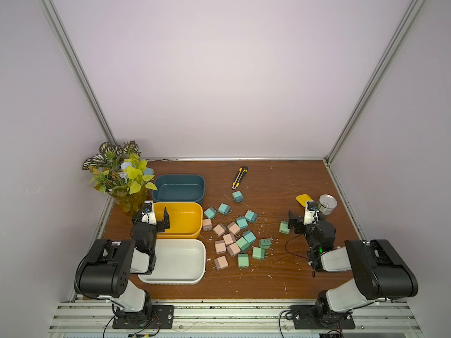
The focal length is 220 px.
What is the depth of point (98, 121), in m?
1.033
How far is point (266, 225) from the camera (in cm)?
97.5
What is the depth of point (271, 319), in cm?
75.8
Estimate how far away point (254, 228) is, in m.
0.961
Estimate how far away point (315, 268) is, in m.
0.703
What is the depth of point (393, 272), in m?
0.456
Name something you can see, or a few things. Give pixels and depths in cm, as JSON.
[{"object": "potted green plant", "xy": [122, 173], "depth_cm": 82.6}, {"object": "teal plug", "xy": [238, 196], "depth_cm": 104.4}, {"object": "yellow black utility knife", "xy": [242, 171], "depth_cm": 115.6}, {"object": "teal storage bin", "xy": [169, 187], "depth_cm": 110.5}]
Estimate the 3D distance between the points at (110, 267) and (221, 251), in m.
0.495
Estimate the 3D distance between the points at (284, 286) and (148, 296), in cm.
48.6
